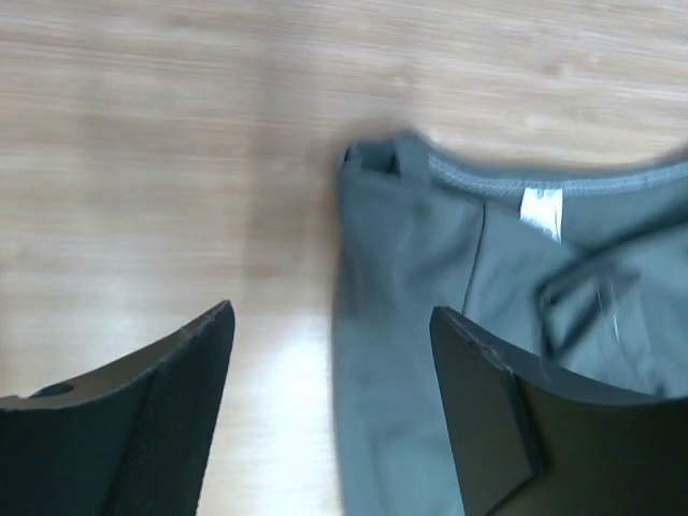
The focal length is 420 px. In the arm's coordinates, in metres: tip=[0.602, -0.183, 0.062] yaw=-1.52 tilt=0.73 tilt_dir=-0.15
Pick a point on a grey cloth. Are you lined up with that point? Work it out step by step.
Grey cloth: at (435, 235)
Going straight down, the gripper lands at: (320, 287)
Gap right in the image ≈ 0.050 m
Gap up in the image ≈ 0.022 m
Image right, in the arm's axes = (cos(yaw), sin(yaw)) = (cos(-1.52), sin(-1.52)) = (0.051, -0.999)
Image up, in the arm's axes = (-sin(yaw), cos(yaw)) = (0.999, 0.051)
Move = gap right × image right + gap up × image up = 0.050 × (0.051, -0.999) + 0.022 × (0.999, 0.051) = (0.025, -0.049) m
Target = tip + move = (0.602, -0.183) + (0.025, -0.049) = (0.627, -0.232) m
Distance to move = √(0.025² + (-0.049)²) = 0.055 m
Lined up (within 0.02 m)? 0.055 ≥ 0.02, so no
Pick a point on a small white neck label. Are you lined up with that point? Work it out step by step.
Small white neck label: at (543, 204)
Going straight down, the gripper lands at: (320, 287)
Gap right in the image ≈ 0.103 m
Gap up in the image ≈ 0.036 m
Image right, in the arm's axes = (cos(yaw), sin(yaw)) = (cos(-1.52), sin(-1.52)) = (0.051, -0.999)
Image up, in the arm's axes = (-sin(yaw), cos(yaw)) = (0.999, 0.051)
Move = gap right × image right + gap up × image up = 0.103 × (0.051, -0.999) + 0.036 × (0.999, 0.051) = (0.041, -0.101) m
Target = tip + move = (0.602, -0.183) + (0.041, -0.101) = (0.643, -0.284) m
Distance to move = √(0.041² + (-0.101)²) = 0.109 m
Lined up (within 0.02 m)? 0.109 ≥ 0.02, so no
